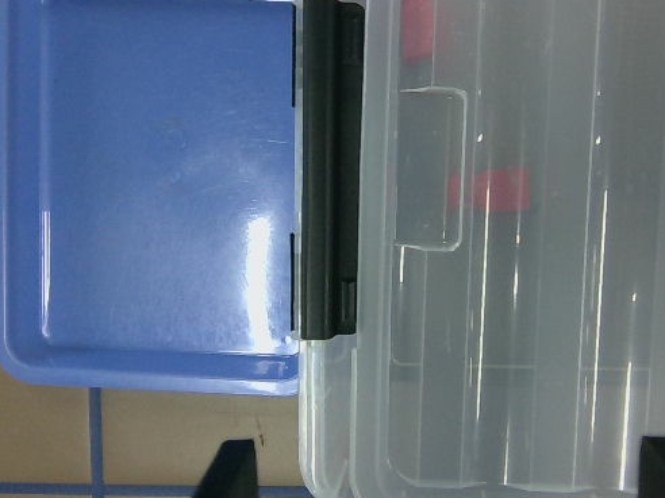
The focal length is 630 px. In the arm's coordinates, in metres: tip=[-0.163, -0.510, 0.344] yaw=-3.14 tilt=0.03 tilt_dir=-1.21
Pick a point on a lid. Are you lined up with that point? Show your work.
Lid: at (143, 119)
Going straight down, the gripper lands at: (424, 260)
Gap right in the picture ≈ -0.222 m
Gap up in the picture ≈ 0.114 m
Picture right, in the arm's axes = (cos(yaw), sin(yaw)) = (cos(-3.14), sin(-3.14)) = (-1.000, -0.002)
Picture up, in the arm's axes = (-sin(yaw), cos(yaw)) = (0.002, -1.000)
Move = gap right * picture right + gap up * picture up = -0.222 * (-1.000, -0.002) + 0.114 * (0.002, -1.000) = (0.222, -0.114) m
Target = tip + move = (-0.163, -0.510) + (0.222, -0.114) = (0.059, -0.624) m
Length of the move = sqrt(0.222^2 + (-0.114)^2) = 0.250 m
Lined up (within 0.02 m)? 0.250 >= 0.02, so no
